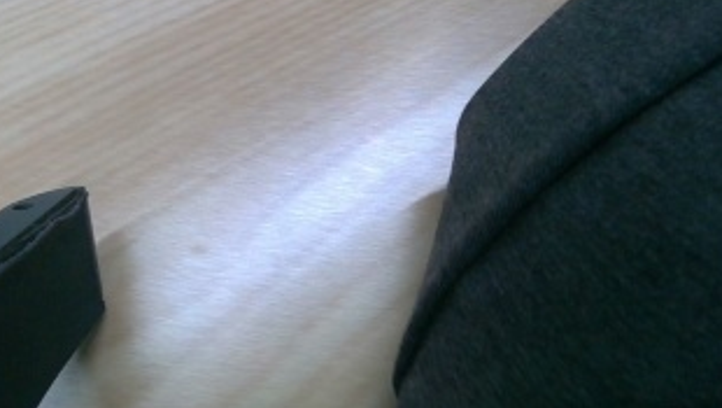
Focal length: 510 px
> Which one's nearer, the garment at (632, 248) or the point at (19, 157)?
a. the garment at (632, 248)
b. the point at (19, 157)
a.
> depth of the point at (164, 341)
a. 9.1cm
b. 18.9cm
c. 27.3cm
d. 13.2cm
a.
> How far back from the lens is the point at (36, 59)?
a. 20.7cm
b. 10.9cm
b.
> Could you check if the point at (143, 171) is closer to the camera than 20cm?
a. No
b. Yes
b.
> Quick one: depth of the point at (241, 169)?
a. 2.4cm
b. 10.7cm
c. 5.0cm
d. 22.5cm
b.
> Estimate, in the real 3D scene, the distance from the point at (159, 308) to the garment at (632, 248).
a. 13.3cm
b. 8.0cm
b.
